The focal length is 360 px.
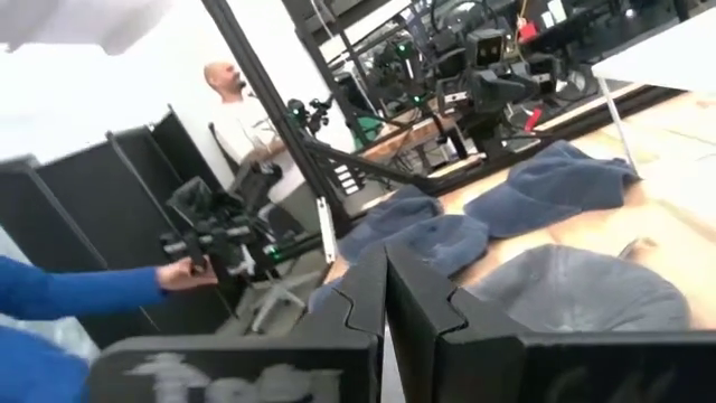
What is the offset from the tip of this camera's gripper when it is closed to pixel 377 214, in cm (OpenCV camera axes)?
(2.8, 0.8, 57.1)

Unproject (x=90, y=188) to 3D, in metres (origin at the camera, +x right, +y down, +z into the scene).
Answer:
(-2.030, -0.086, 2.755)

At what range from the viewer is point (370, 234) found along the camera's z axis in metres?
0.664

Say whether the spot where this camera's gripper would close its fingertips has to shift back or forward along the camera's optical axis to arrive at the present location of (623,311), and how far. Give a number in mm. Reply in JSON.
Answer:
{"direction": "forward", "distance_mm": 154}

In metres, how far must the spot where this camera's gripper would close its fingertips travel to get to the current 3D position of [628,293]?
0.256

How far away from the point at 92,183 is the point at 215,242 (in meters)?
2.668

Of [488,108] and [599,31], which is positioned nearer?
[488,108]

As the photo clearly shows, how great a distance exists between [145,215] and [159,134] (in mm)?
892

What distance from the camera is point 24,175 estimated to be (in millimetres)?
2451

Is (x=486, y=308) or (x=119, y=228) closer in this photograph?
(x=486, y=308)

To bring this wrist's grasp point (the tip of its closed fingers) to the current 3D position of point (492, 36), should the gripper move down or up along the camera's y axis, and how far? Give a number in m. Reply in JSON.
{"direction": "up", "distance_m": 0.260}

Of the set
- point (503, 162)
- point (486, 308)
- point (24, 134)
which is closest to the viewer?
point (486, 308)

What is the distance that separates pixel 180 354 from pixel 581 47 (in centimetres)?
532.4

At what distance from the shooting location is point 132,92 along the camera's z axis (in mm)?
3552

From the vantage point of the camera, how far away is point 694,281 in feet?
0.967

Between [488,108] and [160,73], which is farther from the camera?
[160,73]

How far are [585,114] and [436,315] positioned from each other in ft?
2.644

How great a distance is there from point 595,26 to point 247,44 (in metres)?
4.851

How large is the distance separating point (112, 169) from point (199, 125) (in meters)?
0.914

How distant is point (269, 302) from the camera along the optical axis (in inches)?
116.65

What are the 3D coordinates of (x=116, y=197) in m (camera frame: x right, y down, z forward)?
(-1.926, -0.019, 2.912)

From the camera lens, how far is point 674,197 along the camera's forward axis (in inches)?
15.52

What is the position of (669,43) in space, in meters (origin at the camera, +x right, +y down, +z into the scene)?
(0.332, -0.166, 0.384)

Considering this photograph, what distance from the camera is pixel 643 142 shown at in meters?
0.534

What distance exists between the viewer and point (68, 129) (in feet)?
9.681

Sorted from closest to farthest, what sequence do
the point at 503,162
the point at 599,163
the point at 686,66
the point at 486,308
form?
the point at 486,308 → the point at 686,66 → the point at 599,163 → the point at 503,162

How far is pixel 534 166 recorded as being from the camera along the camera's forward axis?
1.691 ft
